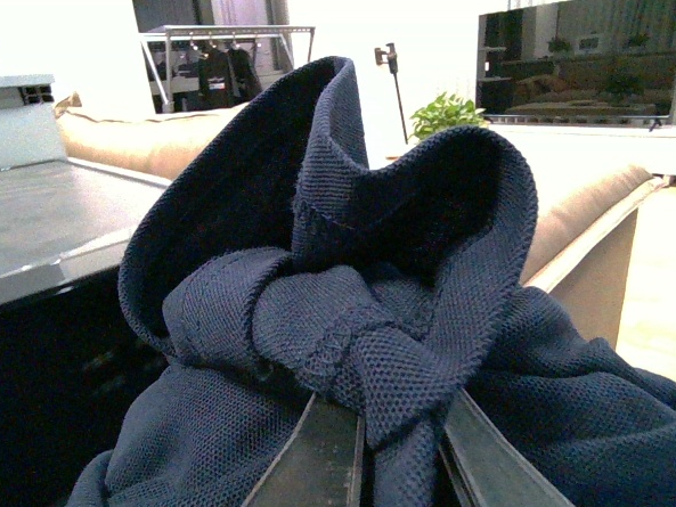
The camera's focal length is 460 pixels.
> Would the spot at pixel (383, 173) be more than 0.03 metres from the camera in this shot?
Yes.
